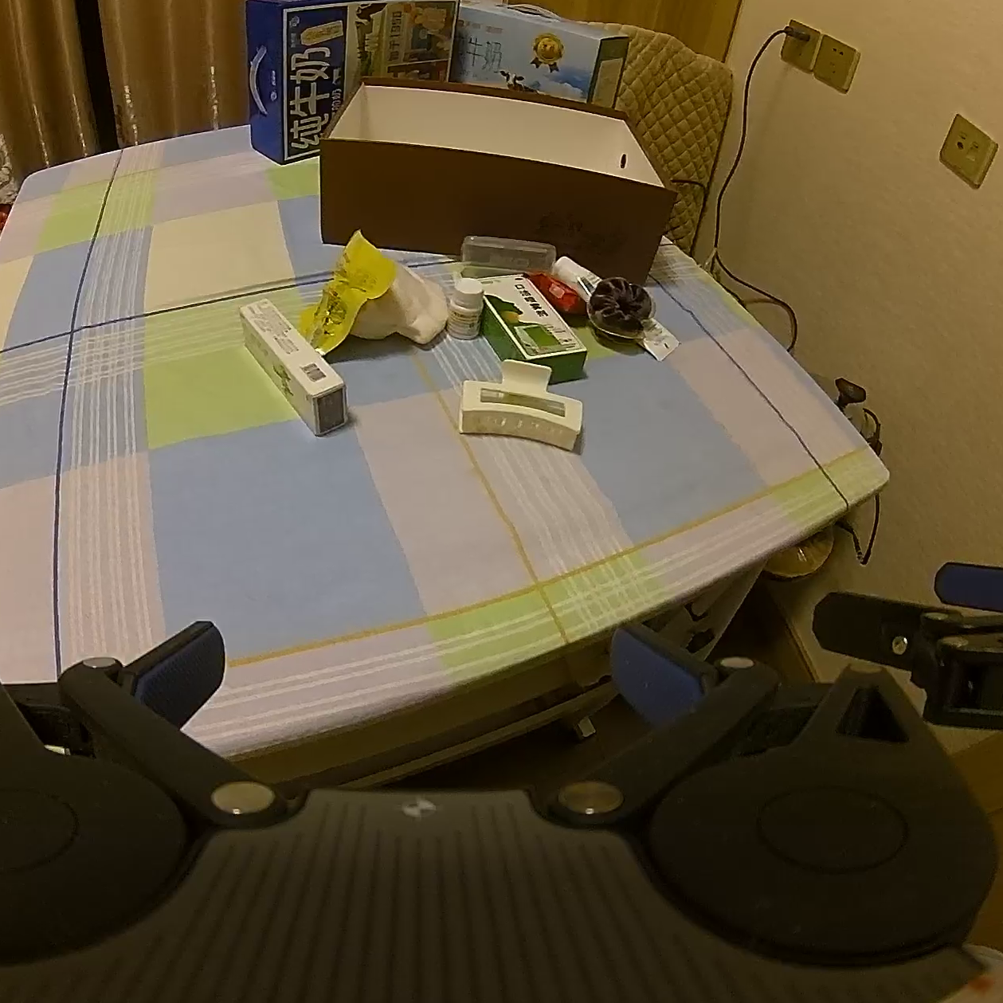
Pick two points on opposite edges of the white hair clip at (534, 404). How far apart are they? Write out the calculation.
Physical size: about 8.8 cm
Edges: (460, 392), (582, 412)
Apparent size = sqrt((582 - 460)^2 + (412 - 392)^2) = 124 px
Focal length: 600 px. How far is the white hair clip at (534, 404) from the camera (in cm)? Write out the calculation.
Depth = focal length * physical size / apparent size = 600 * 8.8 / 124 = 42.6 cm
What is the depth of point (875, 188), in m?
0.667
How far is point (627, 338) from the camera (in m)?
0.481
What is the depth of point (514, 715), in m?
0.753
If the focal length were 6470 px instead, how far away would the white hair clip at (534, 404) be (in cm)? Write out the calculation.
Depth = focal length * physical size / apparent size = 6470 * 8.8 / 124 = 459.2 cm
